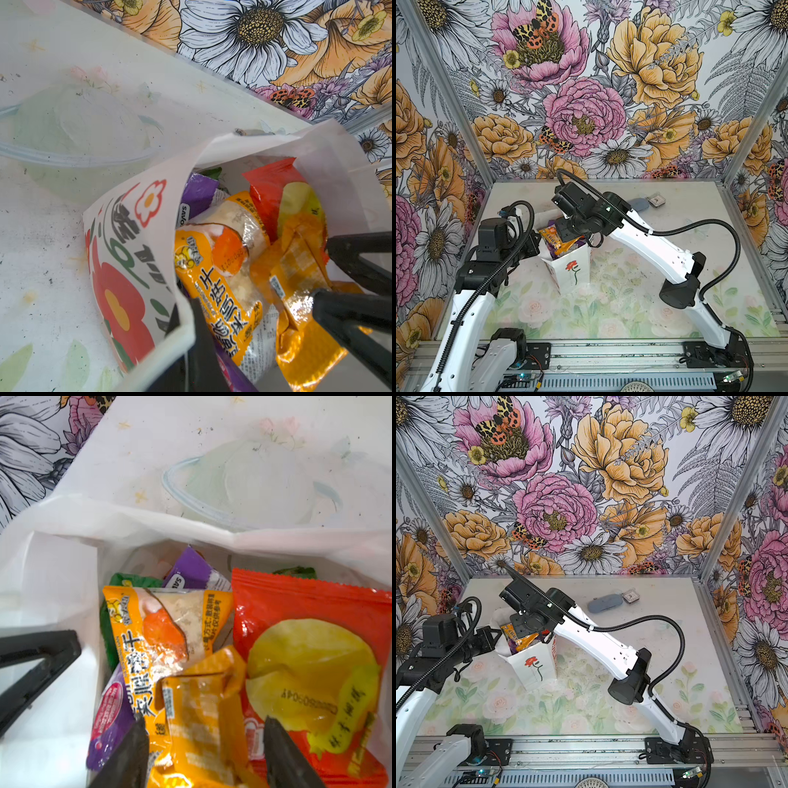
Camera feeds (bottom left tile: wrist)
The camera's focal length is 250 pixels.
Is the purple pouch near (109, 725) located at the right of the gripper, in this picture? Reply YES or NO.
NO
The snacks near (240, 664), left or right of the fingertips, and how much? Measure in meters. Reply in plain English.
To be in line with the snacks near (240, 664), the fingertips should slide 0.018 m right.
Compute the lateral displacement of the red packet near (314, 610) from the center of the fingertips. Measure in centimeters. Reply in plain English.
The side-to-side move that centers the gripper on the red packet near (314, 610) is 5.1 cm right.
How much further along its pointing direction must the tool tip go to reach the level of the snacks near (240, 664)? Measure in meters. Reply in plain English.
The snacks near (240, 664) lies ahead of the gripper tips, along the gripper axis, by 0.026 m.
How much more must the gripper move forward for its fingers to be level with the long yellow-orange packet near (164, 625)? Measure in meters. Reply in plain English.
Along where the gripper points, the separation between its tips and the long yellow-orange packet near (164, 625) is 0.048 m.
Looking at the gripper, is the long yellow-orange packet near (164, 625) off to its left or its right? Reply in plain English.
Compared with the jaws, the long yellow-orange packet near (164, 625) is off to the left.
